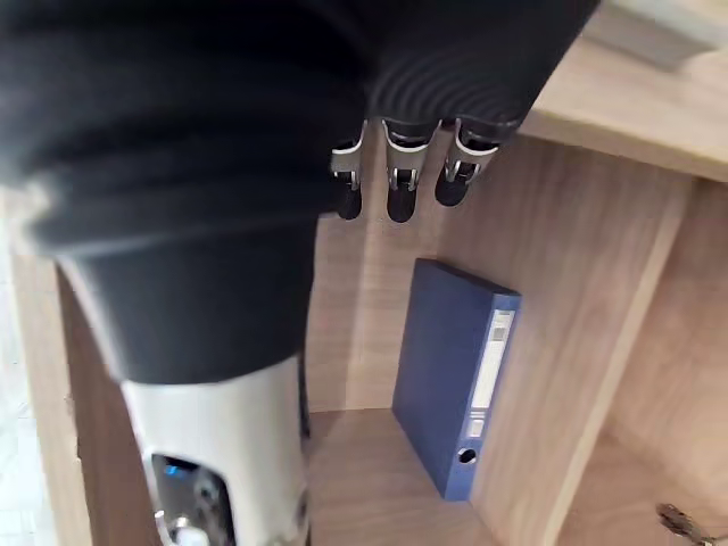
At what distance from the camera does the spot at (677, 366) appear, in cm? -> The distance from the camera to the spot at (677, 366) is 49.7 cm.
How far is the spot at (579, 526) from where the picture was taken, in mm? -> From where the picture was taken, the spot at (579, 526) is about 401 mm away.
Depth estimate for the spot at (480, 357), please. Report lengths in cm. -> The z-distance from the camera to the spot at (480, 357) is 36.1 cm.
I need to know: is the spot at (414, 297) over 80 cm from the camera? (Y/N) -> N
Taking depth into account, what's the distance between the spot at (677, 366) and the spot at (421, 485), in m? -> Straight-line distance, the spot at (677, 366) to the spot at (421, 485): 0.419 m.
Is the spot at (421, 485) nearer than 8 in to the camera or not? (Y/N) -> N
